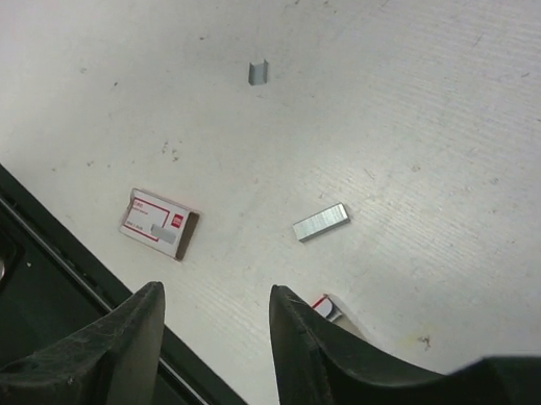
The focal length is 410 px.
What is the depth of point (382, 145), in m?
0.267
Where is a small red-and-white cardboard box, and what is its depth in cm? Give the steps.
Position in the image: (155, 221)
Edge pixels: (149, 245), (167, 199)
Size in the image = √((167 − 149)² + (245 − 199)²) = 49 px
Physical size ≈ 3.9 cm
Distance = focal length × physical size ÷ size in the image = 410 × 3.9 ÷ 49 = 32.6 cm
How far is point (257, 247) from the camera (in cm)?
29.8
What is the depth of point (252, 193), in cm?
30.6
